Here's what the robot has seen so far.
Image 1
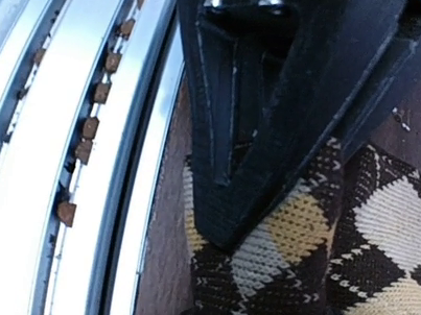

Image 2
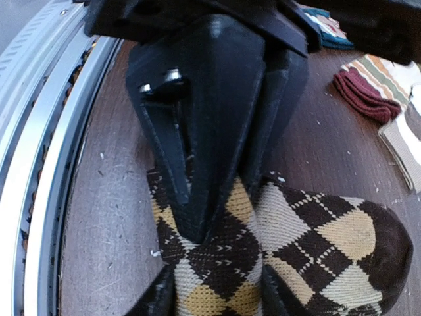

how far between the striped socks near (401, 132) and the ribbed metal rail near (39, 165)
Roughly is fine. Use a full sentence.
The direct distance between the striped socks near (401, 132) and the ribbed metal rail near (39, 165) works out to 31 cm.
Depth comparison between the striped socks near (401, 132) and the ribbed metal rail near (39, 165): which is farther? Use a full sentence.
Depth comparison of the striped socks near (401, 132) and the ribbed metal rail near (39, 165): the farther is the striped socks.
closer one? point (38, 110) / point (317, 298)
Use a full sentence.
Between point (38, 110) and point (317, 298), the lens is nearest to point (317, 298).
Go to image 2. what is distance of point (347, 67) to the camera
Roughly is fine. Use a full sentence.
The distance from the camera to point (347, 67) comes out to 21 cm.
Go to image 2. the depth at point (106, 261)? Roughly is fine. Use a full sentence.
Seen from the camera, point (106, 261) lies at a depth of 10 cm.
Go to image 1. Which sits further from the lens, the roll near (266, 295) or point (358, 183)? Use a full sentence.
From the camera's viewpoint, the farther of point (358, 183) and the roll near (266, 295) is point (358, 183).
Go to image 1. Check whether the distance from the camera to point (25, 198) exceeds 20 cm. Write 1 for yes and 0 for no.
0
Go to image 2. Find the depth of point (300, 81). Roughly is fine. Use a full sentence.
Point (300, 81) lies at roughly 8 cm from the camera.
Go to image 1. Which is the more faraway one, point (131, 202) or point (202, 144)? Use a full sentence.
Between point (131, 202) and point (202, 144), the greater distance from the camera belongs to point (131, 202).
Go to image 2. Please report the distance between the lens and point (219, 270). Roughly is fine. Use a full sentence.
The depth of point (219, 270) is 7 cm.
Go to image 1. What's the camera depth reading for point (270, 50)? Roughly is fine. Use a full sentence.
Point (270, 50) is at a depth of 10 cm.
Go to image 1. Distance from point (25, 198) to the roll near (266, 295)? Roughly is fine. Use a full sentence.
The roll near (266, 295) and point (25, 198) are 8 cm apart.
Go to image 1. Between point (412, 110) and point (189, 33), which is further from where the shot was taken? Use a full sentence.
Between point (189, 33) and point (412, 110), the greater distance from the camera belongs to point (412, 110).
